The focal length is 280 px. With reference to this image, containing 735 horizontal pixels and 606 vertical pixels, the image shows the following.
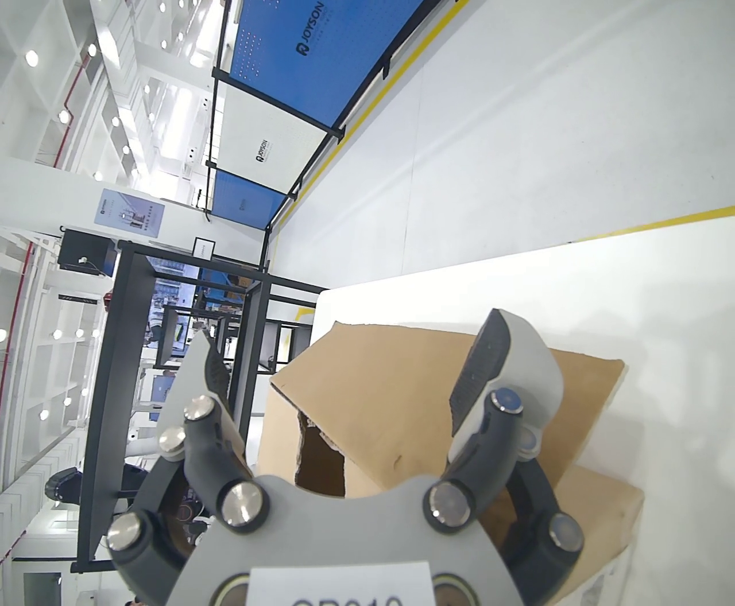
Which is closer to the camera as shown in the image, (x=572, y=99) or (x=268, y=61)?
(x=572, y=99)

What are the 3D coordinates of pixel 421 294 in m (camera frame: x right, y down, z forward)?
(0.085, -0.010, 0.371)

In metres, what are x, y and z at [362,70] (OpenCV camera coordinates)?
(0.040, -1.811, 2.051)

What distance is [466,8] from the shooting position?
1410mm

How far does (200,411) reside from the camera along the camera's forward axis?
7.7cm

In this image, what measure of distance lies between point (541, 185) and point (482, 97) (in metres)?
0.630

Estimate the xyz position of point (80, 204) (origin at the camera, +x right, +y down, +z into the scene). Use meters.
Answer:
(-3.158, -1.155, 3.007)

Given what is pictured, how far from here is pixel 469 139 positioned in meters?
1.243

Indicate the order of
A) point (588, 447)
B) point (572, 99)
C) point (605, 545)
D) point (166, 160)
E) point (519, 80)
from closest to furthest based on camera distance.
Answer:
point (605, 545) → point (588, 447) → point (572, 99) → point (519, 80) → point (166, 160)

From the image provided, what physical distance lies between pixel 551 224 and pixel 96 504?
1460 millimetres

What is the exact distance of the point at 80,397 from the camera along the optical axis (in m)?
4.201

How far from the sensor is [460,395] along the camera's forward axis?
3.53 inches

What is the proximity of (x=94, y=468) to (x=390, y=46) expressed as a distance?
265.6 centimetres

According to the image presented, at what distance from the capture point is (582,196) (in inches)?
30.82

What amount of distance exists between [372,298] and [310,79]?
98.48 inches

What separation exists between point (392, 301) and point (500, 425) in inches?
14.19

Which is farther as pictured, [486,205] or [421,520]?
[486,205]

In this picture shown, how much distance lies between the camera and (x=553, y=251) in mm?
229

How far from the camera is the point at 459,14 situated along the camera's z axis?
1451mm

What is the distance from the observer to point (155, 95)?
13.157 feet

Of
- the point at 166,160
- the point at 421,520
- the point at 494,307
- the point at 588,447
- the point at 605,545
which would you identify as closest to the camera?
the point at 421,520

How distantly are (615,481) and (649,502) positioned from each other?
0.021m

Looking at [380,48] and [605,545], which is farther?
[380,48]
